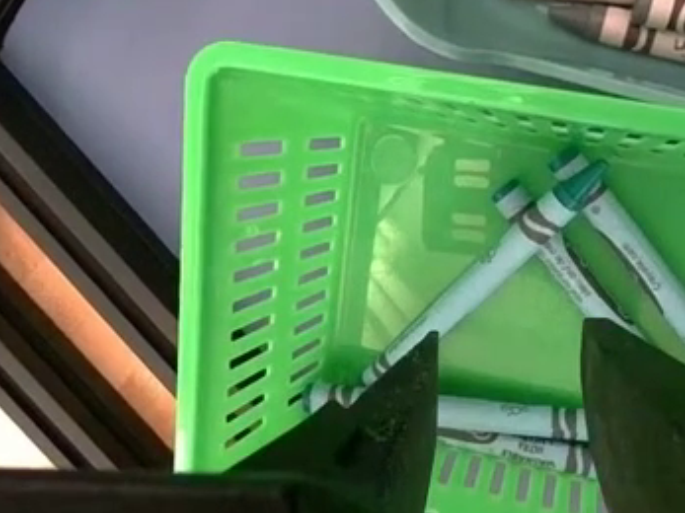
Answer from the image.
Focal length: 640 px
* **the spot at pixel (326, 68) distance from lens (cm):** 11.3
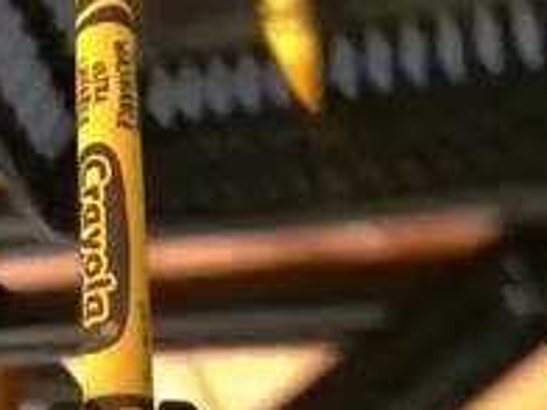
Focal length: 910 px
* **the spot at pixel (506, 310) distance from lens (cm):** 19.9
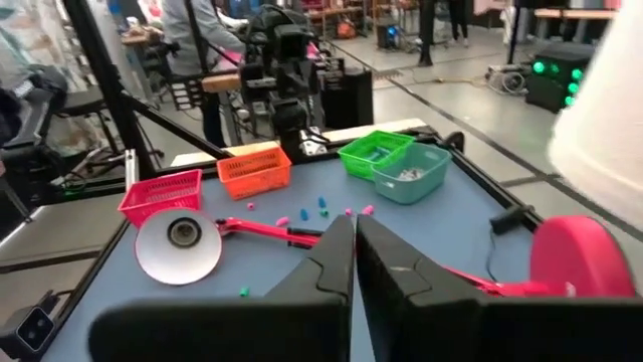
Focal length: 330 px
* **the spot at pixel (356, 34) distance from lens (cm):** 605.9
